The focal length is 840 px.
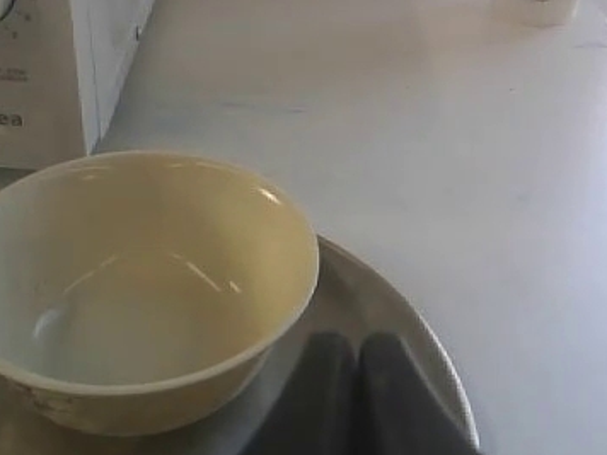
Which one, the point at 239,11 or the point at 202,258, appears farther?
the point at 239,11

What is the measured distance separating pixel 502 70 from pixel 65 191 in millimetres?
331

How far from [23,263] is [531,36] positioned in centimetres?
42.7

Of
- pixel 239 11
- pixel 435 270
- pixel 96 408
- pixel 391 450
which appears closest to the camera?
pixel 391 450

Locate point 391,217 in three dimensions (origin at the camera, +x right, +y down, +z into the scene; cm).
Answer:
(4.4, -0.5, 41.6)

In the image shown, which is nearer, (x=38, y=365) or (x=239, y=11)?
(x=38, y=365)

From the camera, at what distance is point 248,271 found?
344mm

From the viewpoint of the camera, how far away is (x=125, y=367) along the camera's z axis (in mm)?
317

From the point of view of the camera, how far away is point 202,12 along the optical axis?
0.602 m

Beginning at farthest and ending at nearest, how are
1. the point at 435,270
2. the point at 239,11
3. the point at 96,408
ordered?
the point at 239,11 → the point at 435,270 → the point at 96,408

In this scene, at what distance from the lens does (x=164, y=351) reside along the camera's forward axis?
324mm

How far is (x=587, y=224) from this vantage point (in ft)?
1.390

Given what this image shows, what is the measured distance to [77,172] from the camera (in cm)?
34.4

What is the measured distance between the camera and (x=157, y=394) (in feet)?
0.846

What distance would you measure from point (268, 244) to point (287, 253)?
0.013 metres

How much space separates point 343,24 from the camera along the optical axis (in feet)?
1.983

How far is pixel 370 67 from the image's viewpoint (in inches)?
21.72

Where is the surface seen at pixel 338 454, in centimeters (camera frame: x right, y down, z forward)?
(0.4, 2.5, 9.6)

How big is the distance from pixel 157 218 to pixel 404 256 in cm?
11.5

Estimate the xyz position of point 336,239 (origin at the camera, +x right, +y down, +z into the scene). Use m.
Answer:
(0.016, 0.006, 0.398)

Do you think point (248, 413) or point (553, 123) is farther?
point (553, 123)

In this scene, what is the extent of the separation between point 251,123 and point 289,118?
23mm

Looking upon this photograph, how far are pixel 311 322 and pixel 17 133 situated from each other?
170mm
